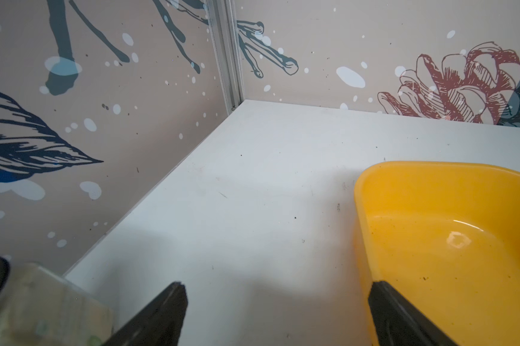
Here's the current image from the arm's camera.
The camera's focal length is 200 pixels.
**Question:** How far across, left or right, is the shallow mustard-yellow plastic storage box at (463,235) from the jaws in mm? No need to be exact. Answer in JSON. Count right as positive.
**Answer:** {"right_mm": 182}

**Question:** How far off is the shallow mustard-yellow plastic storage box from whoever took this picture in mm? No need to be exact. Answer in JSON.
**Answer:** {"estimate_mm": 199}

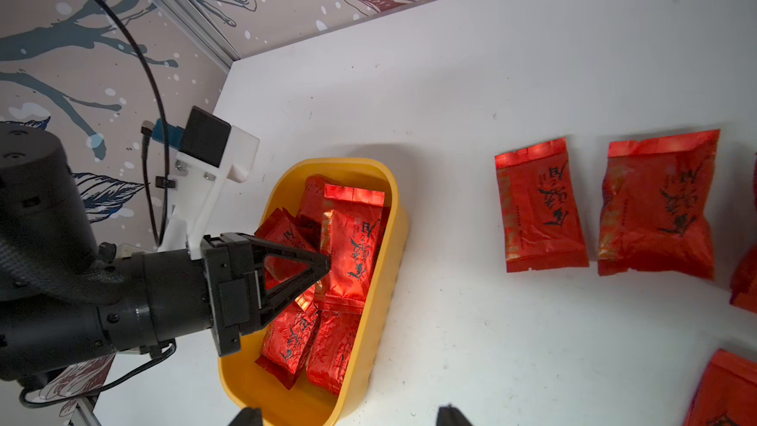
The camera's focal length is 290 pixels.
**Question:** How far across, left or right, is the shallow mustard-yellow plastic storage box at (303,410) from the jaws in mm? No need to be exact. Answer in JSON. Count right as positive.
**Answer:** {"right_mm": -43}

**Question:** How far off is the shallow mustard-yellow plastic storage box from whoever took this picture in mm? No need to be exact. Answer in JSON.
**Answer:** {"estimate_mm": 283}

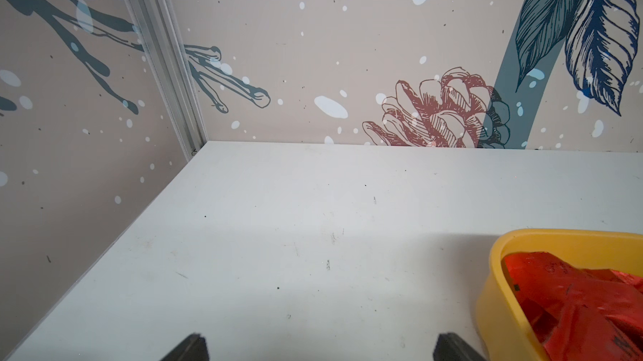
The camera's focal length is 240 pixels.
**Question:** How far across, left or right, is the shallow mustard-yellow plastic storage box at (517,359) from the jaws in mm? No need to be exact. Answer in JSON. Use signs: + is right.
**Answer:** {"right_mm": 111}

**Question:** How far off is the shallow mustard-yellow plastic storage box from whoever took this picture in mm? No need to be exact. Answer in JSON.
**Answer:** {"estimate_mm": 138}

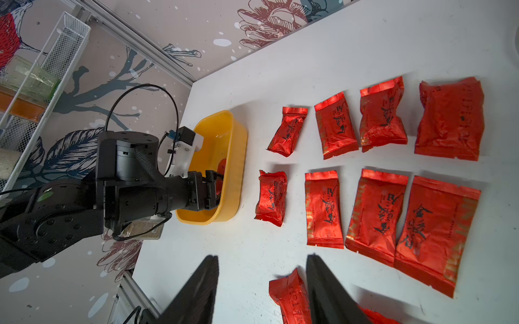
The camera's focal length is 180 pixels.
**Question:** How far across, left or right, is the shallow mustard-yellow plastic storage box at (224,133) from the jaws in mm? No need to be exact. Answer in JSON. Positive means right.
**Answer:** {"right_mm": -102}

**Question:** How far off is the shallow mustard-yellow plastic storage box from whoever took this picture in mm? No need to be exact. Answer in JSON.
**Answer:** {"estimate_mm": 506}

